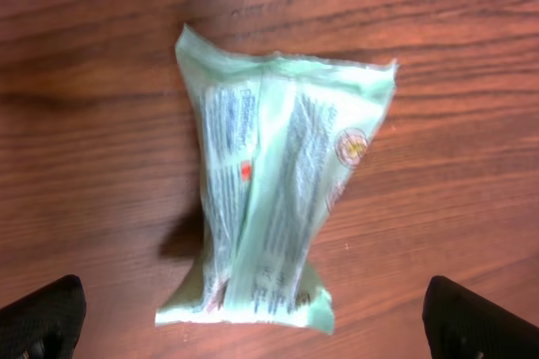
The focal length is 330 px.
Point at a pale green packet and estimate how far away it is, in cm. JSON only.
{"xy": [277, 170], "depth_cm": 11.5}
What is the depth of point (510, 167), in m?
0.18
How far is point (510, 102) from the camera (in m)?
0.16
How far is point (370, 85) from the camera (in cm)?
11.8
